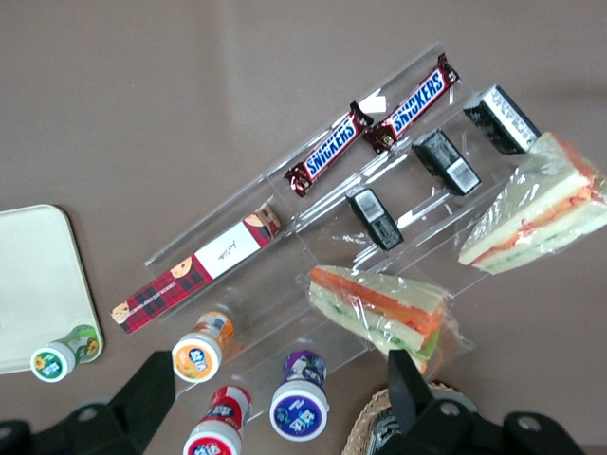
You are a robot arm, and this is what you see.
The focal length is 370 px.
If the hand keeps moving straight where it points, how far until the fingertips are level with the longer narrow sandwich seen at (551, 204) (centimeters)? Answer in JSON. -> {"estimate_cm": 14.1}
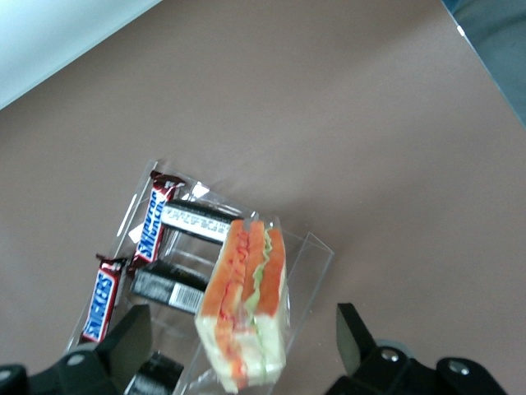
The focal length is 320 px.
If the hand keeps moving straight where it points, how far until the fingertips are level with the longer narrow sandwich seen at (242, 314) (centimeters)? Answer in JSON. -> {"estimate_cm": 3.5}
